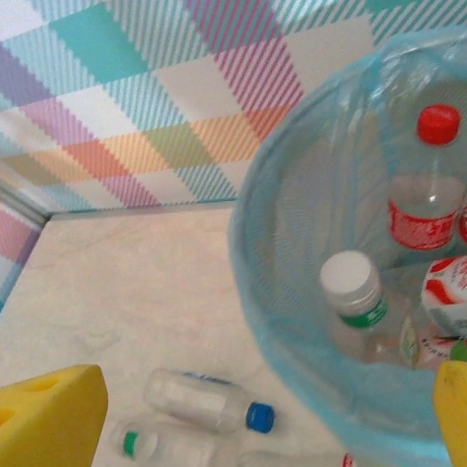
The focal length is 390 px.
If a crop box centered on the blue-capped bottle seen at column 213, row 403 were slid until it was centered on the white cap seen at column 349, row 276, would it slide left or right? right
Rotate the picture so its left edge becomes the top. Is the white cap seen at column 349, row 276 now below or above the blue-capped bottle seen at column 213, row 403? below
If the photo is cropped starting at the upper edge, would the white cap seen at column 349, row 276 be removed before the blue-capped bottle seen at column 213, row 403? yes
